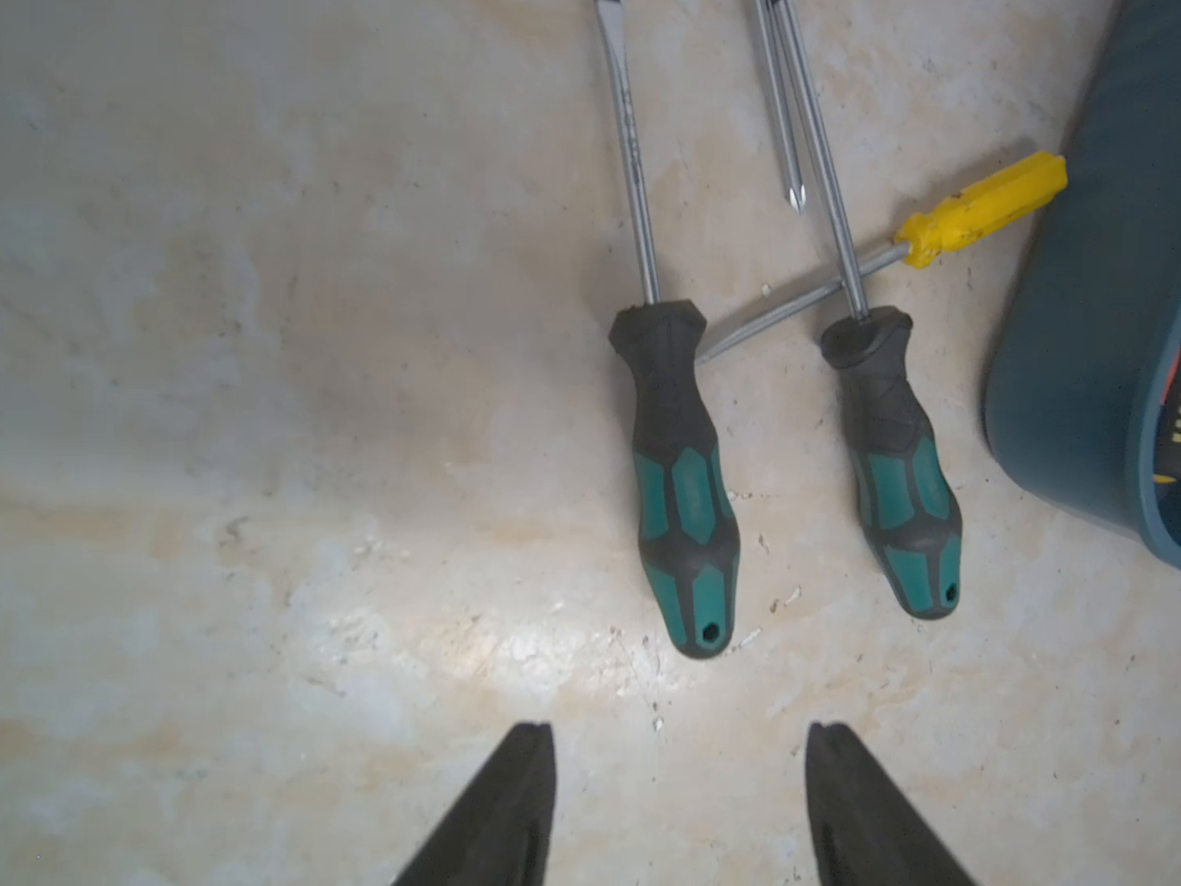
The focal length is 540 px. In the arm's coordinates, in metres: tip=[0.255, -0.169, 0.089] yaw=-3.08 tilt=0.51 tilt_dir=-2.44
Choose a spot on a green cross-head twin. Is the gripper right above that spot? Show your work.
Green cross-head twin: pixel (897, 457)
Where the gripper would land: (560, 565)
Offset right in the image ≈ 0.105 m
Offset up in the image ≈ 0.028 m
Image right, in the arm's axes = (cos(yaw), sin(yaw)) = (cos(-3.08), sin(-3.08)) = (-0.998, -0.062)
Image up, in the arm's axes = (-sin(yaw), cos(yaw)) = (0.062, -0.998)
Move = offset right × image right + offset up × image up = 0.105 × (-0.998, -0.062) + 0.028 × (0.062, -0.998) = (-0.103, -0.034) m
Goal = tip + move = (0.255, -0.169) + (-0.103, -0.034) = (0.152, -0.203) m
Length of the move = √((-0.103)² + (-0.034)²) = 0.108 m
Lined up (within 0.02 m)? 0.108 ≥ 0.02, so no
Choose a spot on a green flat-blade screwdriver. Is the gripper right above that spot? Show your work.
Green flat-blade screwdriver: pixel (678, 464)
Where the gripper would land: (560, 565)
Offset right in the image ≈ 0.028 m
Offset up in the image ≈ 0.032 m
Image right, in the arm's axes = (cos(yaw), sin(yaw)) = (cos(-3.08), sin(-3.08)) = (-0.998, -0.062)
Image up, in the arm's axes = (-sin(yaw), cos(yaw)) = (0.062, -0.998)
Move = offset right × image right + offset up × image up = 0.028 × (-0.998, -0.062) + 0.032 × (0.062, -0.998) = (-0.026, -0.034) m
Goal = tip + move = (0.255, -0.169) + (-0.026, -0.034) = (0.229, -0.203) m
Length of the move = √((-0.026)² + (-0.034)²) = 0.043 m
Lined up (within 0.02 m)? 0.043 ≥ 0.02, so no
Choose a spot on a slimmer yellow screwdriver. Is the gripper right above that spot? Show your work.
Slimmer yellow screwdriver: pixel (975, 206)
Where the gripper would land: (560, 565)
Offset right in the image ≈ 0.143 m
Offset up in the image ≈ 0.104 m
Image right, in the arm's axes = (cos(yaw), sin(yaw)) = (cos(-3.08), sin(-3.08)) = (-0.998, -0.062)
Image up, in the arm's axes = (-sin(yaw), cos(yaw)) = (0.062, -0.998)
Move = offset right × image right + offset up × image up = 0.143 × (-0.998, -0.062) + 0.104 × (0.062, -0.998) = (-0.136, -0.113) m
Goal = tip + move = (0.255, -0.169) + (-0.136, -0.113) = (0.119, -0.282) m
Length of the move = √((-0.136)² + (-0.113)²) = 0.177 m
Lined up (within 0.02 m)? 0.177 ≥ 0.02, so no
